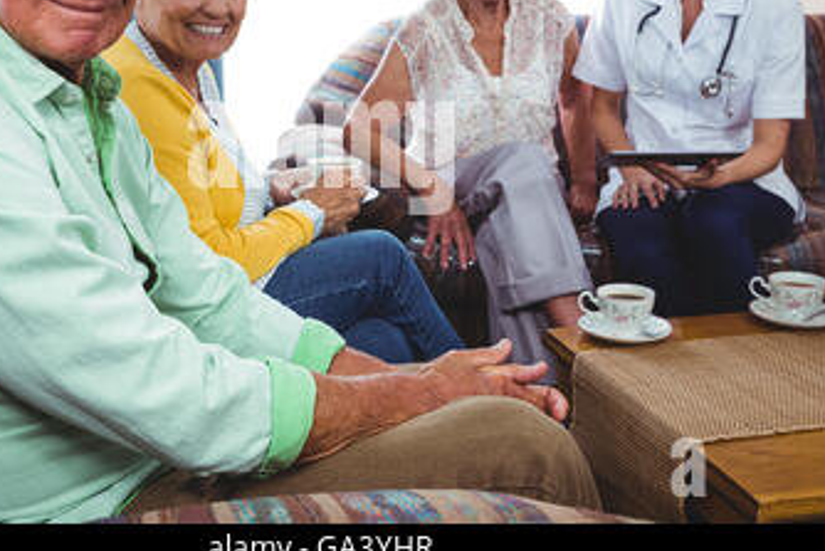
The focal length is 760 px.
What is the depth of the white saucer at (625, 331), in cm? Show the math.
Edges: (578, 325), (672, 331)
Real span ≈ 16.3 cm
Span in pixels = √((672 - 578)² + (331 - 325)²) = 94 px
Distance from the camera = focal length · real span / span in pixels = 760 · 16.3 / 94 = 131.8 cm
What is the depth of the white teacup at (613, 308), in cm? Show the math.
Edges: (581, 302), (653, 308)
Real span ≈ 12.8 cm
Span in pixels = √((653 - 581)² + (308 - 302)²) = 72 px
Distance from the camera = focal length · real span / span in pixels = 760 · 12.8 / 72 = 135.1 cm
